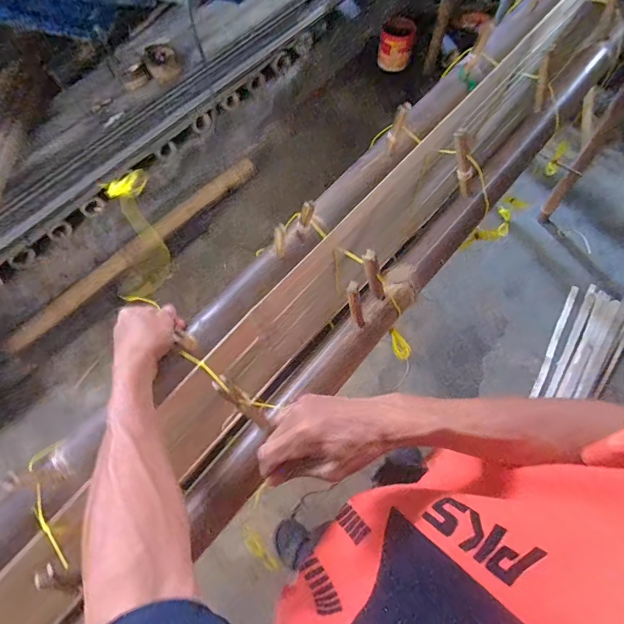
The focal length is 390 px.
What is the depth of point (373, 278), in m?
0.418
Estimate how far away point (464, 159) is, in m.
0.462
